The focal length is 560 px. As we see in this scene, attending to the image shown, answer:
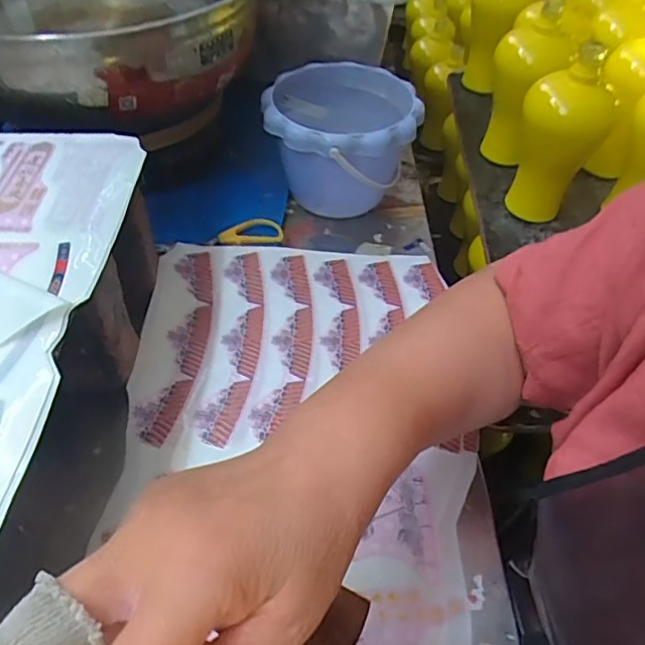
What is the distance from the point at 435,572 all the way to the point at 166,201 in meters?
0.438

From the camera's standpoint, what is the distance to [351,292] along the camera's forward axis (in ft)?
1.766

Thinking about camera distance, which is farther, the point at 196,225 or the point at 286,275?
the point at 196,225

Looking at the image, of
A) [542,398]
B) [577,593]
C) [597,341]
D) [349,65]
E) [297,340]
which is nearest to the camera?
[577,593]

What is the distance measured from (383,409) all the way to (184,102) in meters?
0.368

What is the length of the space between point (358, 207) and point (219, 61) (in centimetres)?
19.6

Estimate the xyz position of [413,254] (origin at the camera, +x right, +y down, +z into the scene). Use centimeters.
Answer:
(9.3, -7.0, 57.5)

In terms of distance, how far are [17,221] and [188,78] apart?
0.643 ft

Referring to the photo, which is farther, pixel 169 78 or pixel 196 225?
pixel 196 225

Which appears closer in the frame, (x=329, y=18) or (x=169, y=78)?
(x=169, y=78)

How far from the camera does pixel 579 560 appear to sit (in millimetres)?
251

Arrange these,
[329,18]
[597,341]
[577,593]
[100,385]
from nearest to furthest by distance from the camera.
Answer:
[577,593]
[597,341]
[100,385]
[329,18]

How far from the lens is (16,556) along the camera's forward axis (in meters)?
0.367

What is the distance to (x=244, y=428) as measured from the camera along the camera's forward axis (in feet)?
1.420

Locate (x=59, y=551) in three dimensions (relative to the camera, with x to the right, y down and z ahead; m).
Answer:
(-0.173, 0.151, 0.371)

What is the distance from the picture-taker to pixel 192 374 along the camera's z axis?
1.535 feet

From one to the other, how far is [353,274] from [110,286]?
237 millimetres

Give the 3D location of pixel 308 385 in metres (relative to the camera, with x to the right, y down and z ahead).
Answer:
(-0.011, 0.052, 0.465)

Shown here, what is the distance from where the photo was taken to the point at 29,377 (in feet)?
0.998

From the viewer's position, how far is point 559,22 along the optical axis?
0.737 meters

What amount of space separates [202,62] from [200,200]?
6.28 inches

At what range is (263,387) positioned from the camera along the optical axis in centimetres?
45.9

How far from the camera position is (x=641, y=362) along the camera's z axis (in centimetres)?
25.1
